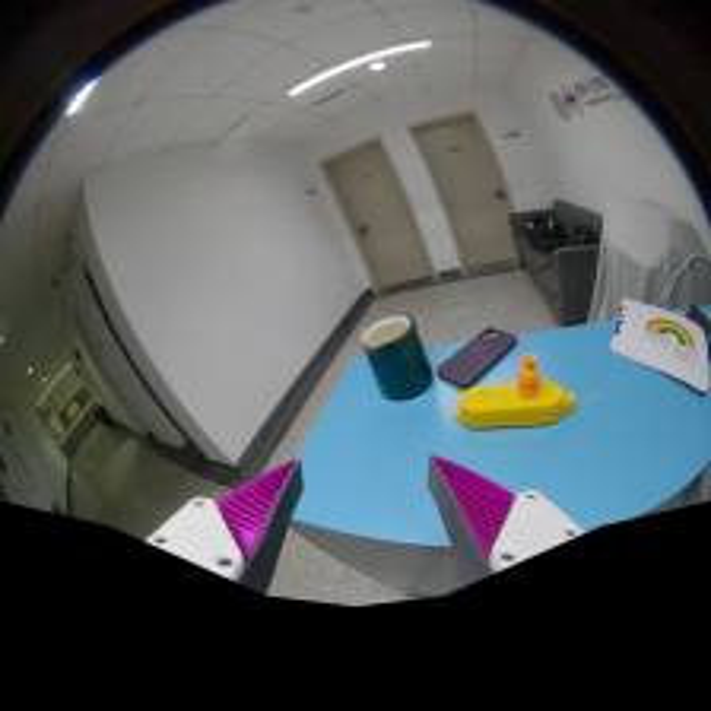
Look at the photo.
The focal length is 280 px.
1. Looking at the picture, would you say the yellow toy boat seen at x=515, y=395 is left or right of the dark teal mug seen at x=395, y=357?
right
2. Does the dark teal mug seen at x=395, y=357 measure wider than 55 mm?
yes
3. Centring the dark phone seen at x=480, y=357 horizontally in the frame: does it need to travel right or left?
left
